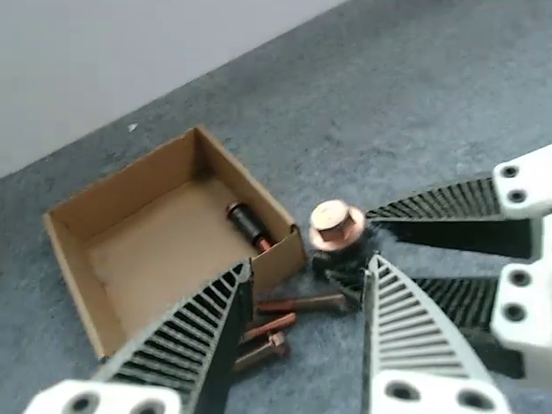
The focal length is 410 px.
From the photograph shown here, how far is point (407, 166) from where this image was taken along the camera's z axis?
35.7 centimetres

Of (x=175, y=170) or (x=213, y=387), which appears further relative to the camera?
(x=175, y=170)

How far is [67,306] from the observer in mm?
338

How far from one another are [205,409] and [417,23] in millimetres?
518

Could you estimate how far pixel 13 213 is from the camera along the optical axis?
421 mm

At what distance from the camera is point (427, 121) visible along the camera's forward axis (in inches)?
15.23

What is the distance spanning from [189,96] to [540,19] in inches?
15.96

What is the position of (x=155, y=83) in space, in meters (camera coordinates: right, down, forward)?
(-0.144, -0.148, 0.487)

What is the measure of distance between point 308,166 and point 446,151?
12.0 centimetres

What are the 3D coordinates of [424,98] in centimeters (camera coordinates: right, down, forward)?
(14.7, -10.7, 40.7)

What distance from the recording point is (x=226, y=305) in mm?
110

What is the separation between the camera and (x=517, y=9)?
47.2cm

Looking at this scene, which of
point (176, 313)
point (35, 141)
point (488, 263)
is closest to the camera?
point (176, 313)

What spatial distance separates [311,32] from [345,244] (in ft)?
1.47

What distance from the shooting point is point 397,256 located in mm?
305

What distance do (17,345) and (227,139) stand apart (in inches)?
10.28

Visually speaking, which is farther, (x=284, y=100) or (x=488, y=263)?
(x=284, y=100)

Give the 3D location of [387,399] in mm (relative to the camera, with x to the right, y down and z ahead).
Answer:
(20, 34, 73)

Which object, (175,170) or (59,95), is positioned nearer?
(175,170)

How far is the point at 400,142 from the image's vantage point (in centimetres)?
37.7

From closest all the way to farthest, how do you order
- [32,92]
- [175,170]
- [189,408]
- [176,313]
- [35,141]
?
[189,408]
[176,313]
[175,170]
[32,92]
[35,141]

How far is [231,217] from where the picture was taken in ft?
1.12

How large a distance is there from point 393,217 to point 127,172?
264 millimetres
